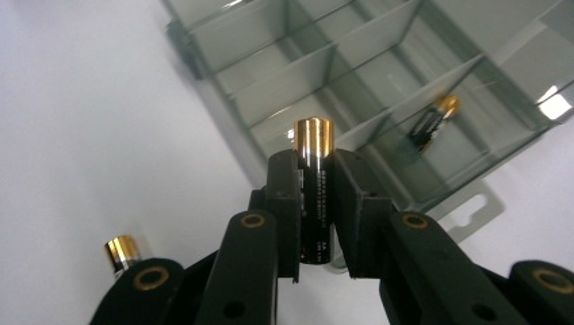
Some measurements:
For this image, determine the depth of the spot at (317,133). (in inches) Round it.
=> 4 inches or so.
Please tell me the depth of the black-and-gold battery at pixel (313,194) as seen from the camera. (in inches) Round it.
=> Roughly 4 inches.
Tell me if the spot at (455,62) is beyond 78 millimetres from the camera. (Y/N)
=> Y.
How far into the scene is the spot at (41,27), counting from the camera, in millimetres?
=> It's about 216 millimetres away.
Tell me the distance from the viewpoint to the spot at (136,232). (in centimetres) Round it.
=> The depth is 17 centimetres.
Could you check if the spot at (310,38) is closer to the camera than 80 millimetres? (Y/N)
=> N.
